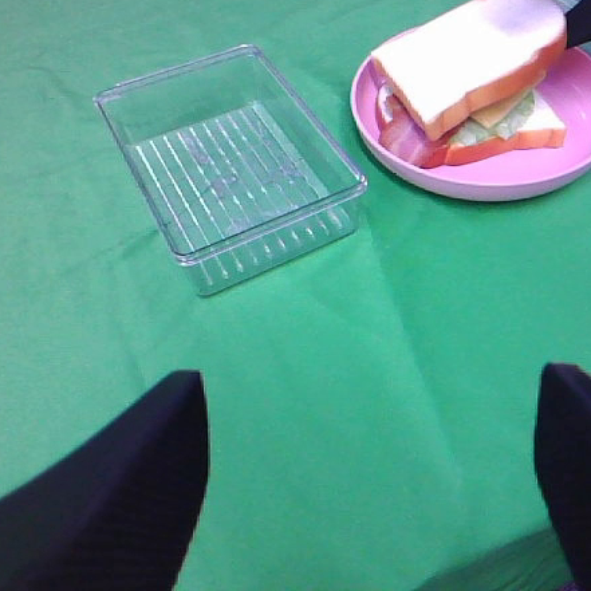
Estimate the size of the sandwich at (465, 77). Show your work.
Real size ≈ 13.8 cm
Opposite edges: (378, 93), (554, 61)
Size in the image = √((554 − 378)² + (93 − 61)²) = 179 px
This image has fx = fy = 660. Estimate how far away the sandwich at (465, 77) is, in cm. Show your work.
Depth = focal length × real size / size in the image = 660 × 13.8 / 179 = 50.9 cm
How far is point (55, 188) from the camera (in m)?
0.503
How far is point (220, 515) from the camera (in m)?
0.347
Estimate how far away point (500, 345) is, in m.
0.412
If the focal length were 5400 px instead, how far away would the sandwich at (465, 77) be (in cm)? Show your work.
Depth = focal length × real size / size in the image = 5400 × 13.8 / 179 = 416.3 cm
